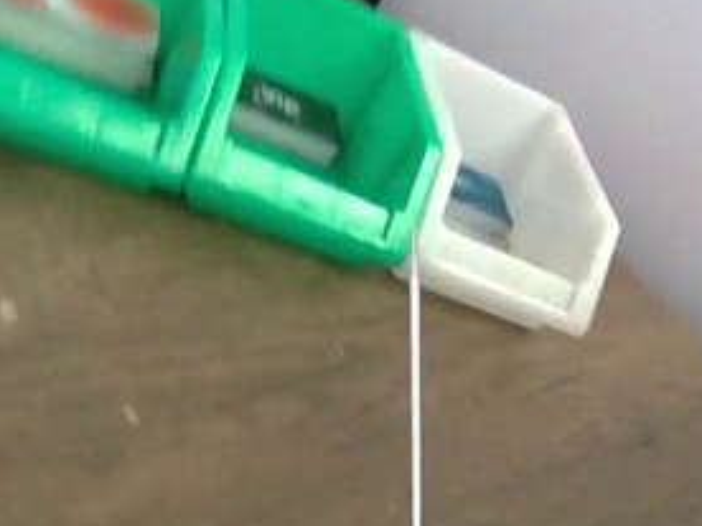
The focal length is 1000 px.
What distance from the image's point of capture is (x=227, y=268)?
50.1 cm

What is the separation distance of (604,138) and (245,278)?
16.21 inches

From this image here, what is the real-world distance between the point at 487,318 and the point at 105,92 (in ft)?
0.81

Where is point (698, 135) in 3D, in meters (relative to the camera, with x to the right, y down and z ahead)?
(0.263, -0.096, 0.754)

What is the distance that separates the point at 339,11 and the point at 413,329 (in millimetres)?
216

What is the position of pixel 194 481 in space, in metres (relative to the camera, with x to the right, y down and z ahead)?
(-0.061, 0.085, 0.385)

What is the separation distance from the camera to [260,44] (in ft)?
2.08

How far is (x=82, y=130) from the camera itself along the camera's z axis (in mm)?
471

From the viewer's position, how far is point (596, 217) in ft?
1.92

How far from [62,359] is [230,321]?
9.1 cm

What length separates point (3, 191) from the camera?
46.4 centimetres

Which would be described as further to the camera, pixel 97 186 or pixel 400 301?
pixel 400 301

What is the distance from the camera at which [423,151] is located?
536mm

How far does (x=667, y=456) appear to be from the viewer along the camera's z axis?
0.57 metres

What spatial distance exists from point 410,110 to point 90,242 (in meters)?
0.20

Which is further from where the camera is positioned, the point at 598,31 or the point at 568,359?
the point at 598,31

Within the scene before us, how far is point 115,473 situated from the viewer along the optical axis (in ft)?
1.22

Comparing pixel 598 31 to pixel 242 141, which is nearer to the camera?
pixel 242 141

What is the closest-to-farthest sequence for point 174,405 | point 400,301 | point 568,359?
point 174,405 < point 400,301 < point 568,359

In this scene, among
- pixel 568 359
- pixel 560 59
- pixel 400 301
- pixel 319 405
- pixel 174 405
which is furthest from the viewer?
pixel 560 59

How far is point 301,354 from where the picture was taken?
0.48m

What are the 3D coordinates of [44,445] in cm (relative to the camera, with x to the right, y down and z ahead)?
(-11.2, 6.7, 36.5)

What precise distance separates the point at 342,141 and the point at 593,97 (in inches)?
10.62
